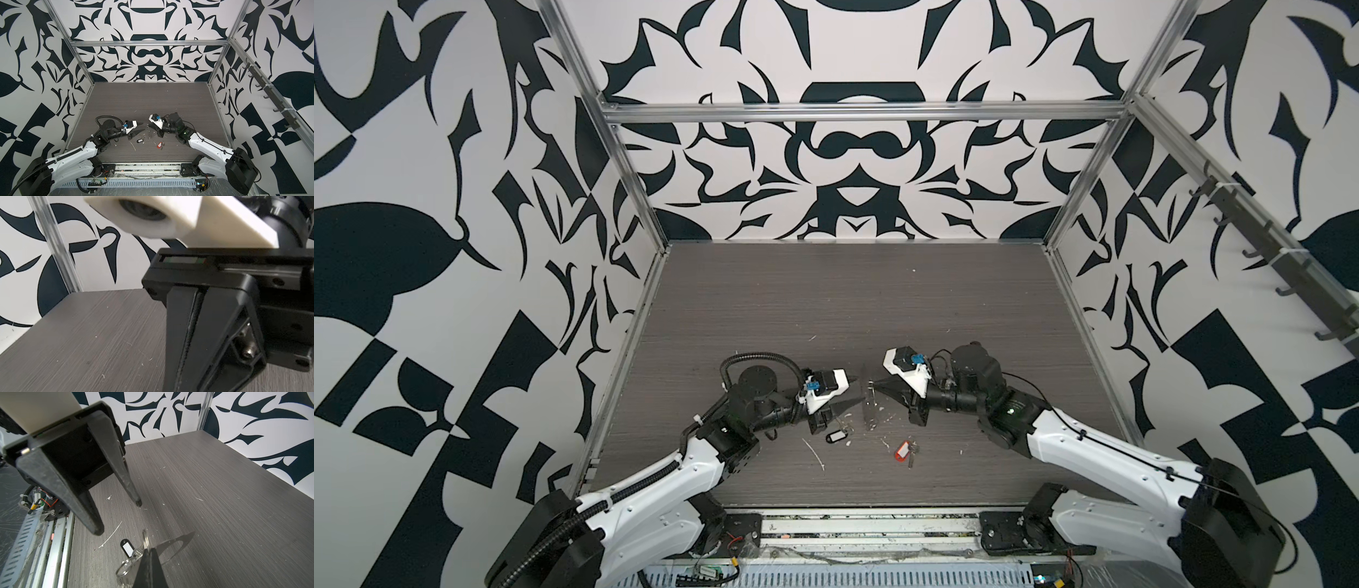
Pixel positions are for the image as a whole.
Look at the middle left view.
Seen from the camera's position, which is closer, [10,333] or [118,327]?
[118,327]

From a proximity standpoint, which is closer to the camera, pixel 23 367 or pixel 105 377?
pixel 105 377

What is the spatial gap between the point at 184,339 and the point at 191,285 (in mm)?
27

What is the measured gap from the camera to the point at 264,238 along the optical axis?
12.0 cm

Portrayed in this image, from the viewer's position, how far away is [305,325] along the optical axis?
12.5 centimetres

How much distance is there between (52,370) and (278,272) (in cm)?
49.6

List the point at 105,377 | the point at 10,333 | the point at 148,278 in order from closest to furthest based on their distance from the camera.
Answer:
the point at 148,278 < the point at 105,377 < the point at 10,333

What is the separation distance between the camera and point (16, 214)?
755mm

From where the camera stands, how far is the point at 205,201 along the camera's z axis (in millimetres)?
102

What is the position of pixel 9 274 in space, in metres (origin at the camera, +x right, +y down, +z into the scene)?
(-0.379, -0.041, 0.707)

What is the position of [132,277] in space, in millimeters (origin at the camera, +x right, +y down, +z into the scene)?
(-72, -41, 838)

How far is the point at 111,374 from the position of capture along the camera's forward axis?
45.6 cm

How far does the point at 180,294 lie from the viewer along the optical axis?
0.138m

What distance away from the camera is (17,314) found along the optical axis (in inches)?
27.86

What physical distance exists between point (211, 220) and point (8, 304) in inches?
27.66

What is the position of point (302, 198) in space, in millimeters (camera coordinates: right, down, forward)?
(93, -55, 175)

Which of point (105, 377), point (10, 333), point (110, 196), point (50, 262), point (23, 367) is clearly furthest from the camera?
point (50, 262)

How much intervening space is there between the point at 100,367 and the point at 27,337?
28.4 centimetres

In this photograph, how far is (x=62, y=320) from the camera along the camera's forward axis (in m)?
0.704

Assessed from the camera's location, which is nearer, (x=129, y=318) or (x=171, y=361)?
(x=171, y=361)

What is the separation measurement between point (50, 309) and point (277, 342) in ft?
2.550

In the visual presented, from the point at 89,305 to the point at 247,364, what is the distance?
646 millimetres

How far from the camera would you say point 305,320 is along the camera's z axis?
0.401ft
